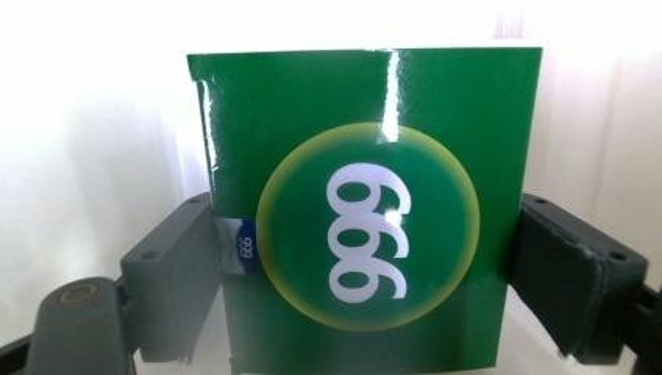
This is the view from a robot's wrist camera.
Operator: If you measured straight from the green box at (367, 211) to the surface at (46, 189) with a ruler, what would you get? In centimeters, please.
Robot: 17.6cm
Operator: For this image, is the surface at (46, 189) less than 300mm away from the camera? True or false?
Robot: true
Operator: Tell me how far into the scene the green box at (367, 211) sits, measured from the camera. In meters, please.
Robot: 0.078m
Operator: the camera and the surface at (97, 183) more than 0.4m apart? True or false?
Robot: false
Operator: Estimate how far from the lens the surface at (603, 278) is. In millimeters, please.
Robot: 62mm
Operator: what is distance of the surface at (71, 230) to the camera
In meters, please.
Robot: 0.175m
